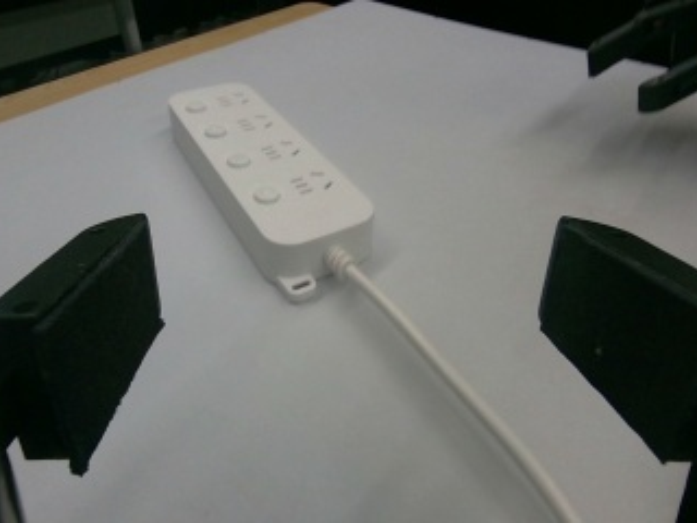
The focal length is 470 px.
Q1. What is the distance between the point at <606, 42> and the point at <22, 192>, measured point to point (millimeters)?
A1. Roughly 434mm

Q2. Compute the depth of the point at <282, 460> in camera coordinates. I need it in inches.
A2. Roughly 7.4in

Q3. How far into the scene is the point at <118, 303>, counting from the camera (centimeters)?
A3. Roughly 8.1cm

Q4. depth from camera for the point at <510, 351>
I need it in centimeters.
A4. Roughly 23.7cm

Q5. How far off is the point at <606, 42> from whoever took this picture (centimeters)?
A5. Roughly 36.1cm

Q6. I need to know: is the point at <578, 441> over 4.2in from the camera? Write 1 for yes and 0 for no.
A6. 1

